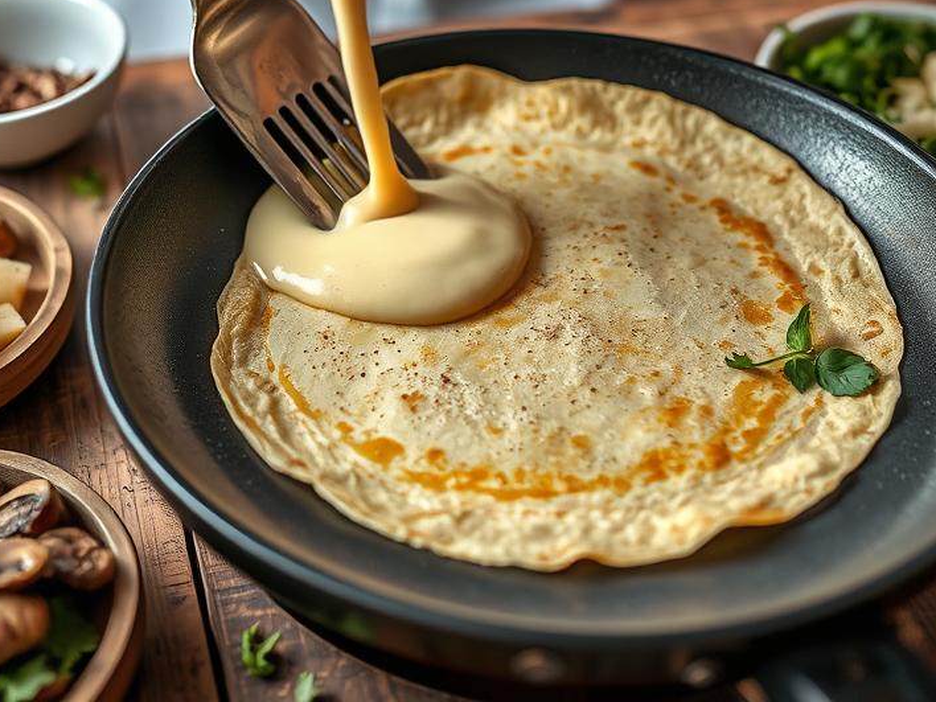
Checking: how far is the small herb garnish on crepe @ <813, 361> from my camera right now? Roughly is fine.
0.58 m
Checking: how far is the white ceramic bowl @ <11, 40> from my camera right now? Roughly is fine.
0.76 m
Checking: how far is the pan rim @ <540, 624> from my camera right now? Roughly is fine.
0.49 m
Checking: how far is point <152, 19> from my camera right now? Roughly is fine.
0.97 m
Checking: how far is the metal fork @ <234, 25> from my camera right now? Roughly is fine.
0.64 m
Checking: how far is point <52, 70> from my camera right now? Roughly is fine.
0.74 m
